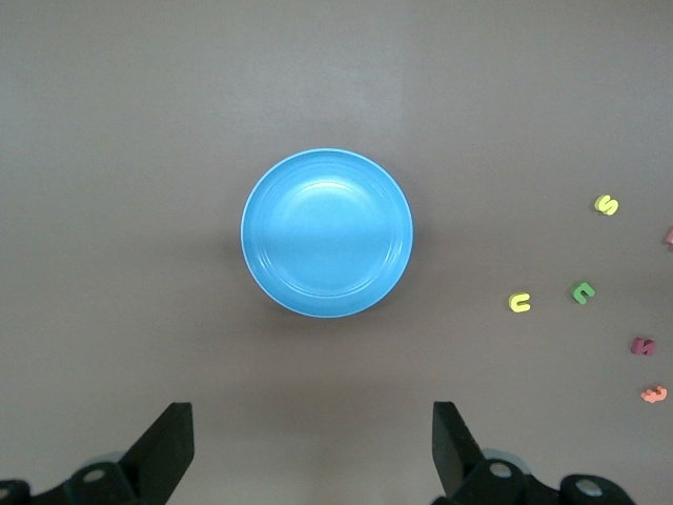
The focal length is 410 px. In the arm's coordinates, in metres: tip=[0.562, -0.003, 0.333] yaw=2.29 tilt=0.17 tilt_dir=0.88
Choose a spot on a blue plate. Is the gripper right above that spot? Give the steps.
Blue plate: at (328, 228)
Going straight down, the gripper lands at: (322, 238)
Gap right in the image: about 0.008 m
Gap up in the image: about 0.012 m
Image right, in the arm's axes = (cos(yaw), sin(yaw)) = (cos(2.29), sin(2.29)) = (-0.659, 0.752)
Image up, in the arm's axes = (-sin(yaw), cos(yaw)) = (-0.752, -0.659)
Move = gap right * image right + gap up * image up = 0.008 * (-0.659, 0.752) + 0.012 * (-0.752, -0.659) = (-0.014, -0.002) m
Goal = tip + move = (0.562, -0.003) + (-0.014, -0.002) = (0.548, -0.005) m
Length of the move = sqrt((-0.014)^2 + (-0.002)^2) = 0.014 m
Lined up (within 0.02 m)? 0.014 < 0.02, so yes
